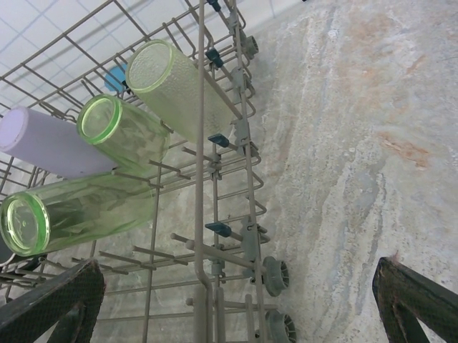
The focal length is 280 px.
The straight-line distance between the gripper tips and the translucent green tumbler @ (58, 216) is 233 mm.
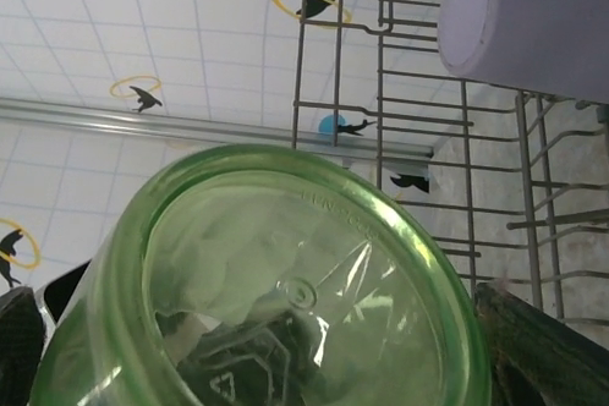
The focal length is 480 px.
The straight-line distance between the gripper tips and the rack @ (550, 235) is 408 mm.
